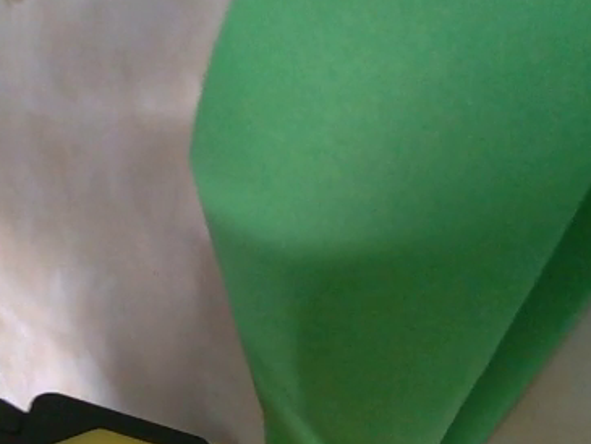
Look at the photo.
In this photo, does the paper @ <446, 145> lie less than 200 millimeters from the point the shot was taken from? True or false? true
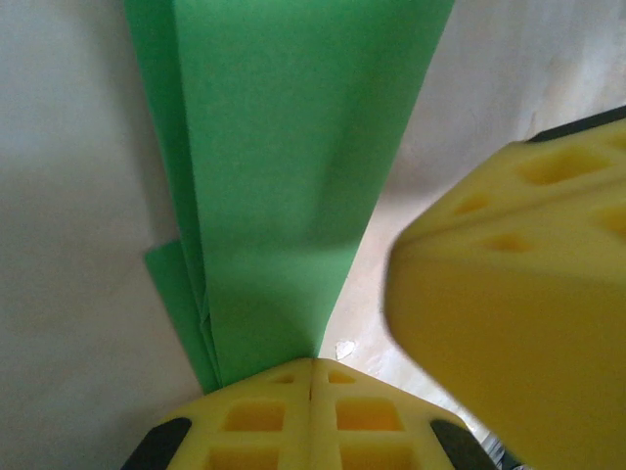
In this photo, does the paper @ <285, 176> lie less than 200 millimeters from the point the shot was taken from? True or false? true
